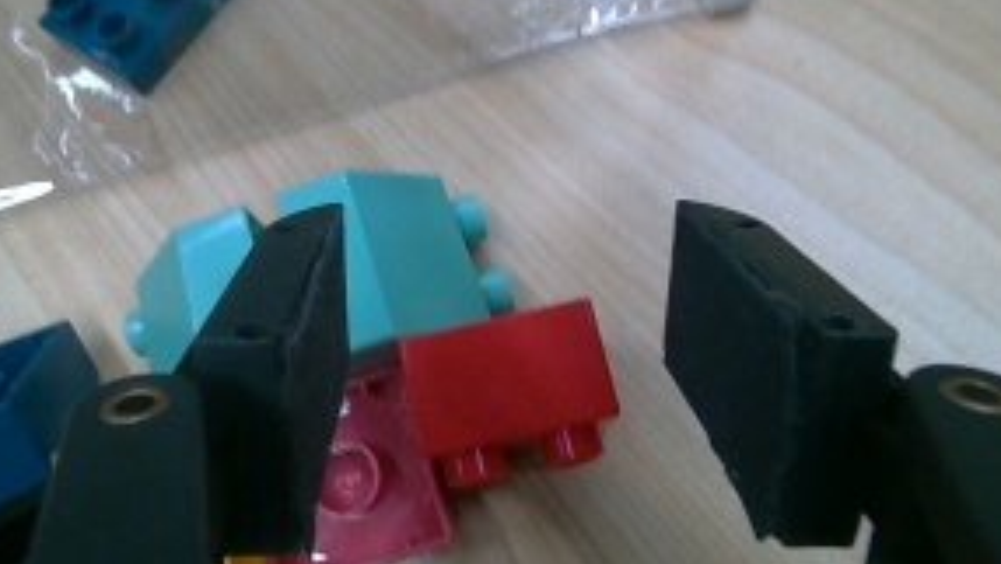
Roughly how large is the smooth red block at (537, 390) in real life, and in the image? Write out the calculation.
Actual size ≈ 3.0 cm
Edge pixels: (416, 417), (607, 375)
Size in the image = √((607 − 416)² + (417 − 375)²) = 196 px
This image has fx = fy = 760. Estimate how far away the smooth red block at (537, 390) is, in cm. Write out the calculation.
Depth = focal length × actual size ÷ size in the image = 760 × 3.0 ÷ 196 = 11.6 cm
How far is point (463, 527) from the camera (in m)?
0.139
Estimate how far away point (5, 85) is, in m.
0.187
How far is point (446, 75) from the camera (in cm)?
17.4
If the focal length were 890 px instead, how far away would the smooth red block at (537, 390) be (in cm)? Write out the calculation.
Depth = focal length × actual size ÷ size in the image = 890 × 3.0 ÷ 196 = 13.6 cm
